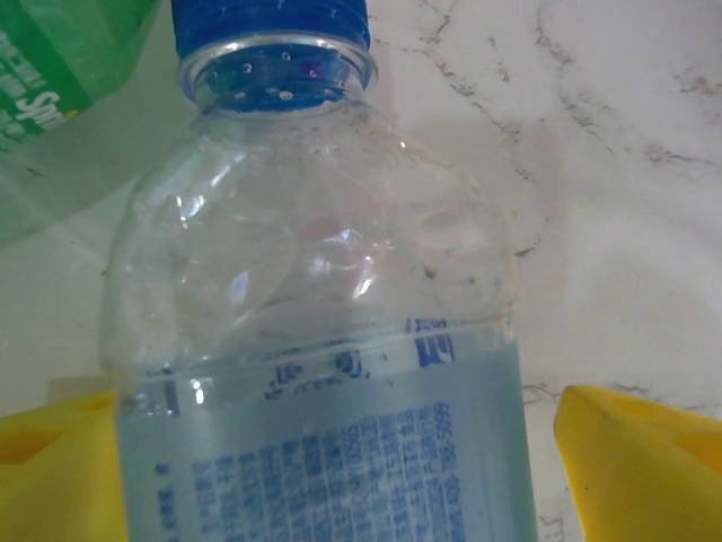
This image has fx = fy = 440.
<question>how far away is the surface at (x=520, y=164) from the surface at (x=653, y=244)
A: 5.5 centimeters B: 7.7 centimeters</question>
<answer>A</answer>
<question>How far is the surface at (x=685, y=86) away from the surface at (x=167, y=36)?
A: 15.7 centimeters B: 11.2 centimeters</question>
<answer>A</answer>
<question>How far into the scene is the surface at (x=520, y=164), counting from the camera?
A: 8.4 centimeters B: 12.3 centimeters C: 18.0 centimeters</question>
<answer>B</answer>
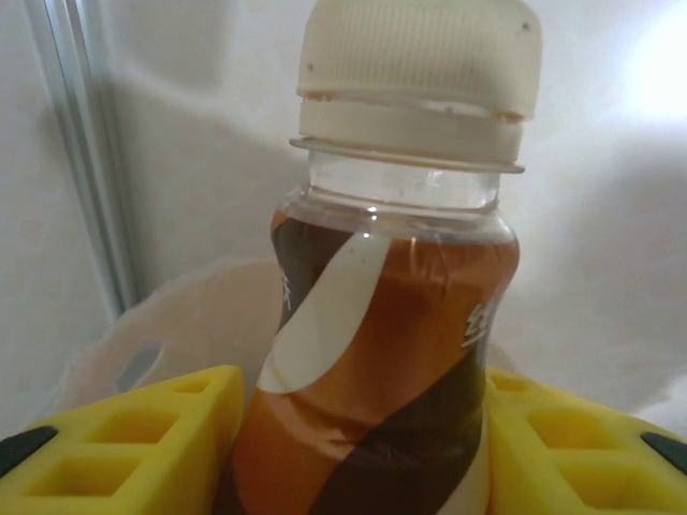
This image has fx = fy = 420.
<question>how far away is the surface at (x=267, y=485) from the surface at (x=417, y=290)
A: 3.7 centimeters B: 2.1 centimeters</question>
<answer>A</answer>
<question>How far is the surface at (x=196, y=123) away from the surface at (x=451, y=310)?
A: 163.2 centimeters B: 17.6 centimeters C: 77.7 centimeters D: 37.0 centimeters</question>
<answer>D</answer>
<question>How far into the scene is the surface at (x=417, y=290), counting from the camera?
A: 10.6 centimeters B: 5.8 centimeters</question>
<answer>B</answer>
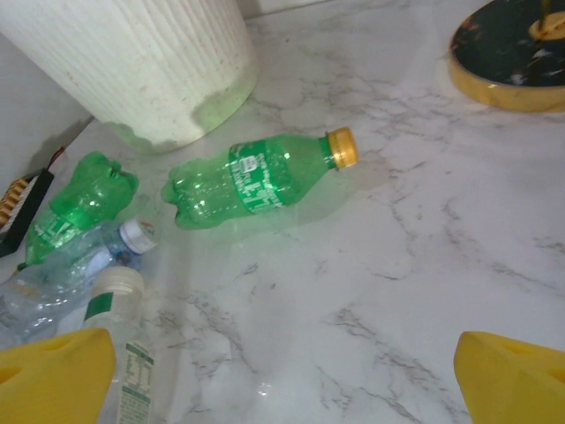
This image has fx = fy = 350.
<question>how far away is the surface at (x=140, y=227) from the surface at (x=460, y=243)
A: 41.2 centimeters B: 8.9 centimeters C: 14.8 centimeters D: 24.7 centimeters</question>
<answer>D</answer>
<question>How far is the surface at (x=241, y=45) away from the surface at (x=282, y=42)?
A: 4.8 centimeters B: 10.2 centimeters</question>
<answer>B</answer>
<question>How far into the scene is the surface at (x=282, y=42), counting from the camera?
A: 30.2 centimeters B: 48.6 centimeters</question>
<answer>B</answer>
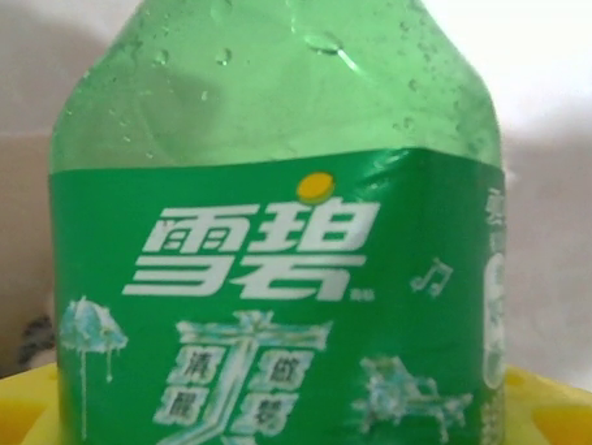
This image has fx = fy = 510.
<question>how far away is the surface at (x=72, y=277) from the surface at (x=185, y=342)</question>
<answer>1.7 centimeters</answer>
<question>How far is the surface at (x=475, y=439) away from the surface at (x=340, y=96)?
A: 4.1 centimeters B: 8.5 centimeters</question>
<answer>A</answer>
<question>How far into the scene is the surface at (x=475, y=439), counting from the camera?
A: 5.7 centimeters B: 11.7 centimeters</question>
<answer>A</answer>
